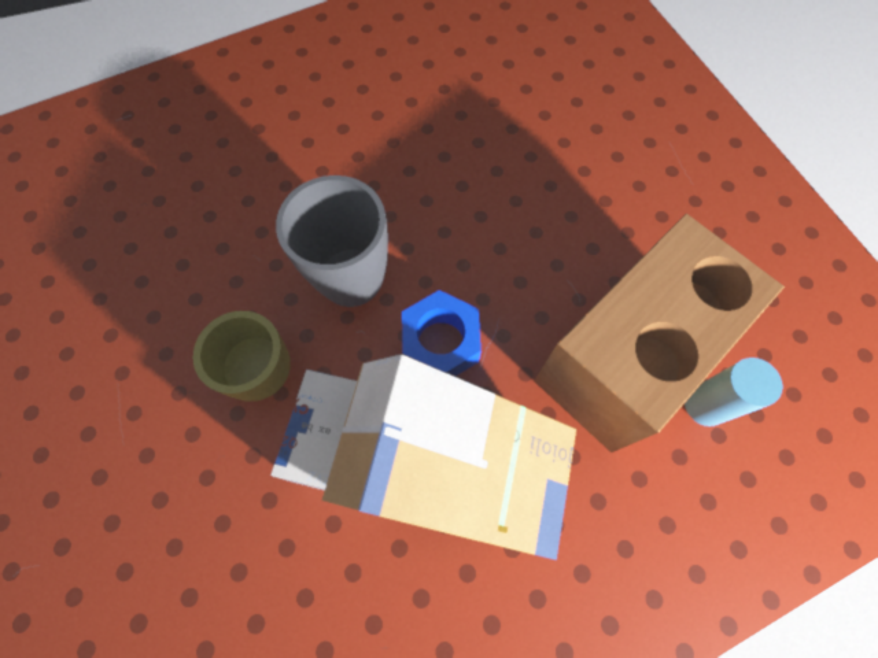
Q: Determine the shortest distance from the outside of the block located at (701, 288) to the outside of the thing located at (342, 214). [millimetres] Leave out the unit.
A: 90
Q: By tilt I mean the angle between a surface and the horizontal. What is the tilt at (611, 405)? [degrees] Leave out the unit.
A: 90
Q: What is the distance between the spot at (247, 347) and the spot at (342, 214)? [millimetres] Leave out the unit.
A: 86
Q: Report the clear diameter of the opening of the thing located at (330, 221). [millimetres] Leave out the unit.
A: 44
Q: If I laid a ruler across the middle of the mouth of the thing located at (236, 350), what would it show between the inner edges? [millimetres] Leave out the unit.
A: 35
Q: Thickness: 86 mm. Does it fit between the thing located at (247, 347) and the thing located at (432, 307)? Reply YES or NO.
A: NO
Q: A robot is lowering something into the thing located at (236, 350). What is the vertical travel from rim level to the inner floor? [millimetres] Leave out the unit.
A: 24
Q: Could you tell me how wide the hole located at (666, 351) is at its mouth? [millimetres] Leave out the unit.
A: 26
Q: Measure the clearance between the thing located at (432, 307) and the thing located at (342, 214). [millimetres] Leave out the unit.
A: 20
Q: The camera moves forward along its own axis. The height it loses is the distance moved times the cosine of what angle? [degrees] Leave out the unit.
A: 20
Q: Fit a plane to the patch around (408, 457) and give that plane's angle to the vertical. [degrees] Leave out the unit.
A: 55
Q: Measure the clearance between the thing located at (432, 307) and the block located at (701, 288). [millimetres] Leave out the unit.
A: 30
